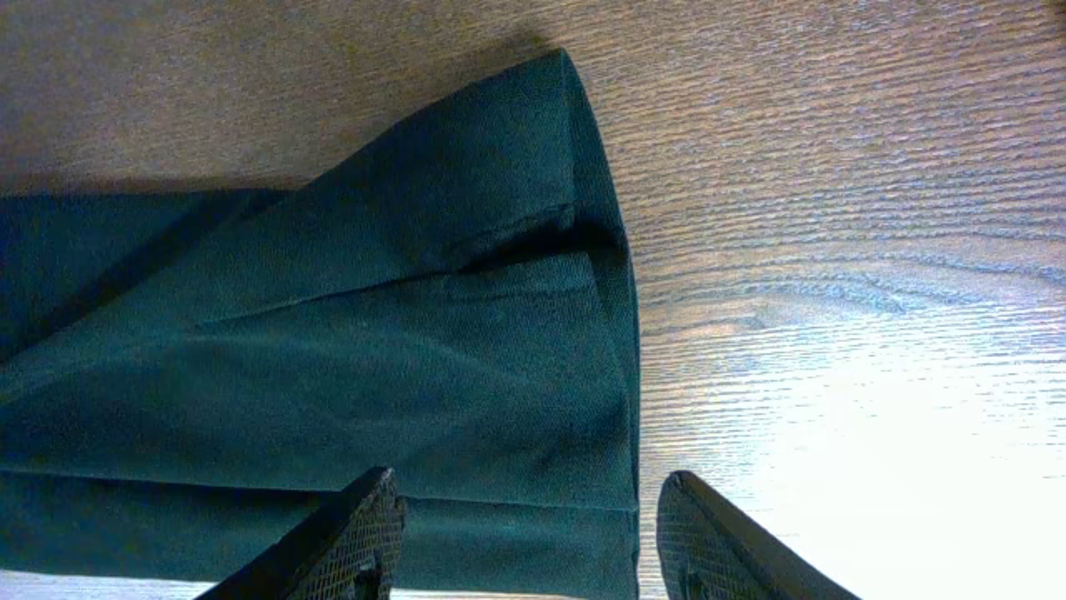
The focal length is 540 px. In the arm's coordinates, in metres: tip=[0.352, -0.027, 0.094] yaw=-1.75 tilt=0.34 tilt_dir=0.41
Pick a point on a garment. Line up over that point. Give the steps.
Garment: pixel (272, 340)
Where the gripper would land: (579, 368)
Error right in the picture ≈ -0.115 m
Error up in the picture ≈ 0.002 m
Picture right, in the arm's axes = (cos(yaw), sin(yaw)) = (cos(-1.75), sin(-1.75)) = (-0.178, -0.984)
Picture up, in the arm's axes = (-sin(yaw), cos(yaw)) = (0.984, -0.178)
Move = error right × picture right + error up × picture up = -0.115 × (-0.178, -0.984) + 0.002 × (0.984, -0.178) = (0.022, 0.113) m
Goal = tip + move = (0.352, -0.027) + (0.022, 0.113) = (0.374, 0.086) m
Length of the move = √(0.022² + 0.113²) = 0.115 m
Lined up to begin with (within 0.02 m)? 0.115 ≥ 0.02, so no
